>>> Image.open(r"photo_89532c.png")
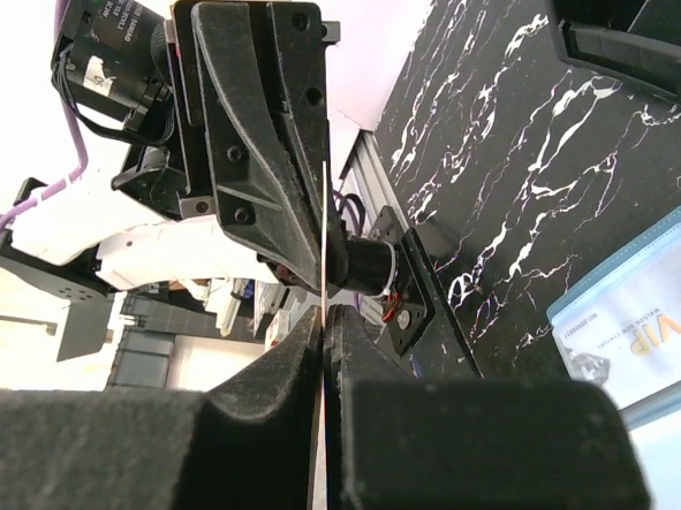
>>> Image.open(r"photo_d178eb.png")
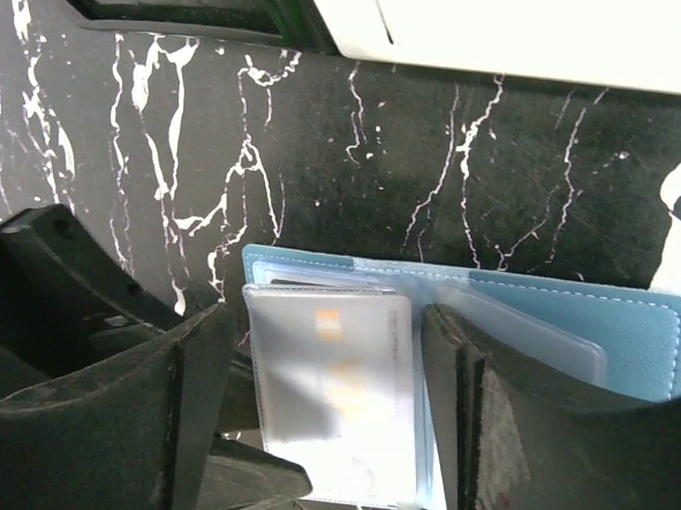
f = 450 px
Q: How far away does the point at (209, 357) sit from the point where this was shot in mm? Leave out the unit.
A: 119
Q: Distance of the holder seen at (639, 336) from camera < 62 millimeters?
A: No
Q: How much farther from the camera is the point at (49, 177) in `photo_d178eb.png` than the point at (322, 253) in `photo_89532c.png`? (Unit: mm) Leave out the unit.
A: 126
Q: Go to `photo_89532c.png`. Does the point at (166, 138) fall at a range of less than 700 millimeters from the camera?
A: Yes
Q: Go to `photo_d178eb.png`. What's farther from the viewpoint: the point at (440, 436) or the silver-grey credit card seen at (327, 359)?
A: silver-grey credit card seen at (327, 359)
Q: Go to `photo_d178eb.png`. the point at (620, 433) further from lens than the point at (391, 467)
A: No
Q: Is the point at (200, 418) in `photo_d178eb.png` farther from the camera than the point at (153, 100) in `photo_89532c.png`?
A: No
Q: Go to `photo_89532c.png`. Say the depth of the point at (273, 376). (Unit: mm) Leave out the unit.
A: 83
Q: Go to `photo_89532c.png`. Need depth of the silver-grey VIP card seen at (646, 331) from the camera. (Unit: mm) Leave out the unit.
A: 217
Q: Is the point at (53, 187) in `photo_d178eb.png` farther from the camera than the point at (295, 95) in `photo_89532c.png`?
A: Yes
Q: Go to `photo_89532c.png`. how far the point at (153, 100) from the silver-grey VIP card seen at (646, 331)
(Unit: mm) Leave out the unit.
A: 290
